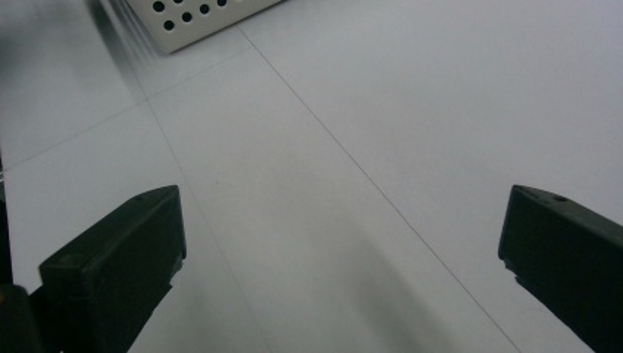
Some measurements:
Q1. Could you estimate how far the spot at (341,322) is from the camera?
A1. Along the camera's viewing axis, the spot at (341,322) is 148 mm out.

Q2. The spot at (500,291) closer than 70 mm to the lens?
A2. No.

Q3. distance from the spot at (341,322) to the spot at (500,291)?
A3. Straight-line distance, the spot at (341,322) to the spot at (500,291): 75 mm.

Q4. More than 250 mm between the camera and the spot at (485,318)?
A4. No.

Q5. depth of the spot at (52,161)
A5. The spot at (52,161) is at a depth of 218 mm.

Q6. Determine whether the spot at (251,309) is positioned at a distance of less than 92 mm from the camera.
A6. No.

